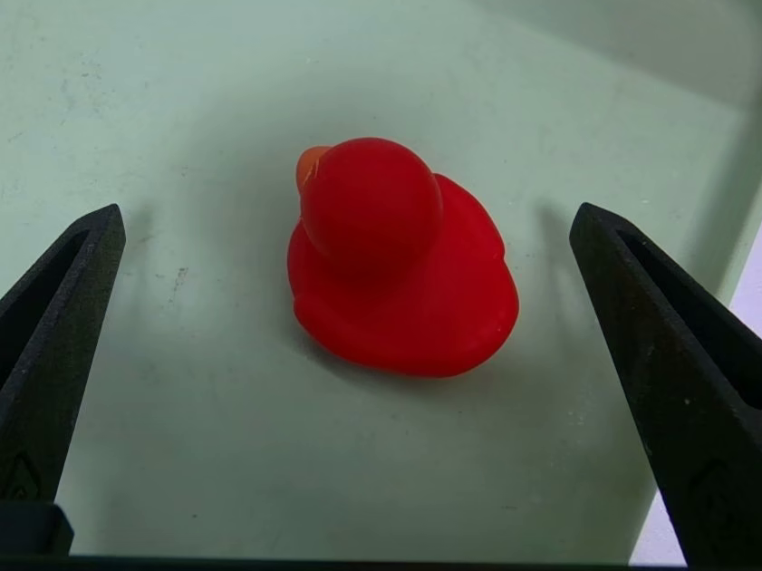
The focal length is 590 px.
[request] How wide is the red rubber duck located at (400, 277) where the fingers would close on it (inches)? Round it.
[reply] Somewhere near 2 inches.
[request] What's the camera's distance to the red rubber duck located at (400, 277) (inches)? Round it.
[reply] 5 inches from the camera.
